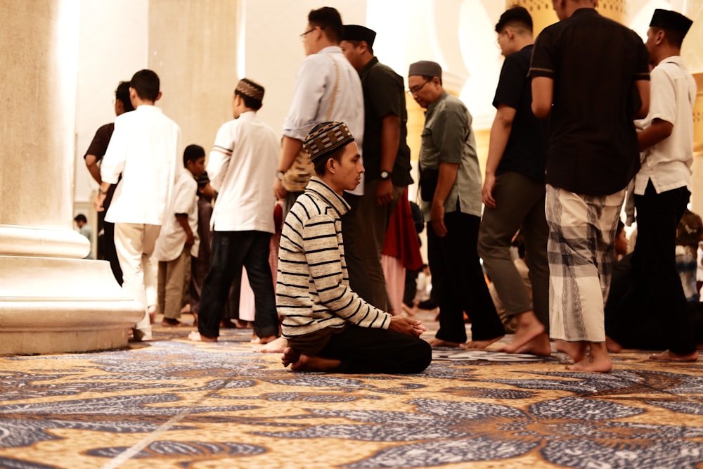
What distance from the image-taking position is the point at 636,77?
357 cm

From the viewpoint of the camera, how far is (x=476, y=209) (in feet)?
16.0

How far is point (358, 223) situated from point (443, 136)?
2.50 ft

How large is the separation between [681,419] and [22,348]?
2.75m

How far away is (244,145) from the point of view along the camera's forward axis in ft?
17.1

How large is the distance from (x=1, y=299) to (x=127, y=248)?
1.40 m

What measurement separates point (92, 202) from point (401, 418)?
14.8m

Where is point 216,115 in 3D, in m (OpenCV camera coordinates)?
(-1.44, -1.27, 9.48)

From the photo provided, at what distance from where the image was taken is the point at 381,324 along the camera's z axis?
130 inches

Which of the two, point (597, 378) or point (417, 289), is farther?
point (417, 289)

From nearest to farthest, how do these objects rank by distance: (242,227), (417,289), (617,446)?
(617,446) → (242,227) → (417,289)

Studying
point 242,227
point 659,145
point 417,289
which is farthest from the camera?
point 417,289

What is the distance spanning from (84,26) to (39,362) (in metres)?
14.2

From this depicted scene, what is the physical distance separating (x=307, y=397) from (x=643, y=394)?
106 cm

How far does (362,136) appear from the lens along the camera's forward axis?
4465 millimetres

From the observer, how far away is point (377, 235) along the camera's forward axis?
463 centimetres

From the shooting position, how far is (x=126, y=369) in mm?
3322

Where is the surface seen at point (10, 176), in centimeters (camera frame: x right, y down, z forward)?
(-154, -26, 399)

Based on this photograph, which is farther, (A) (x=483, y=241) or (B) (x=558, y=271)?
(A) (x=483, y=241)

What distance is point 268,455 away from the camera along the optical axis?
1.64 m

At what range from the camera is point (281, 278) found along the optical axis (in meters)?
3.28

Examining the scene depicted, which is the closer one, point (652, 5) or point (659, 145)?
point (659, 145)

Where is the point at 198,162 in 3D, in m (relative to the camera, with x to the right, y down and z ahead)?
(-1.28, -0.61, 7.42)
